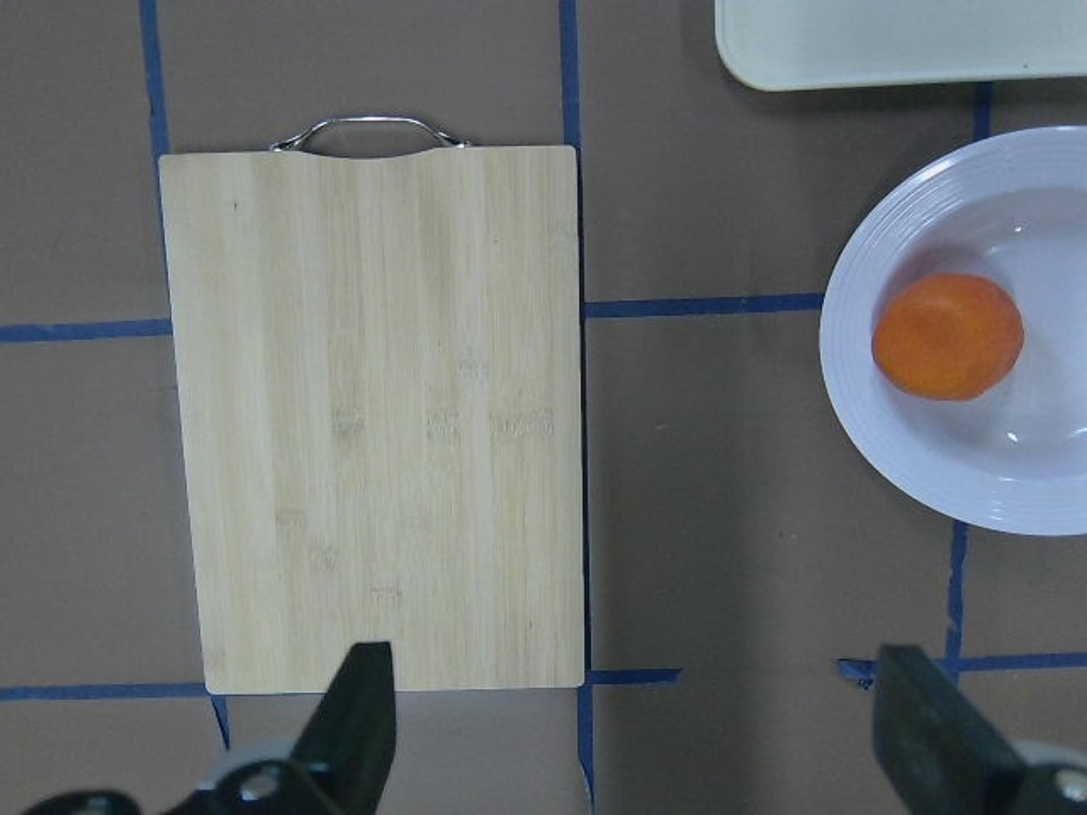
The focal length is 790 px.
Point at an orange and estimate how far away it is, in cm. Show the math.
Location: (948, 335)
Opposite edges: (873, 337), (1023, 337)
Span in the image = 1023 - 873 = 150 px
Physical span ~ 8.4 cm
Depth = focal length * physical span / span in the image = 790 * 8.4 / 150 = 44.2 cm
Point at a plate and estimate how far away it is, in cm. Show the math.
Location: (994, 211)
Opposite edges: (953, 153), (953, 517)
Span in the image = 517 - 153 = 364 px
Physical span ~ 21.4 cm
Depth = focal length * physical span / span in the image = 790 * 21.4 / 364 = 46.4 cm
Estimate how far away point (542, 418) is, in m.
0.47
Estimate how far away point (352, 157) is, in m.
0.46
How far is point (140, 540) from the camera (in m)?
0.50
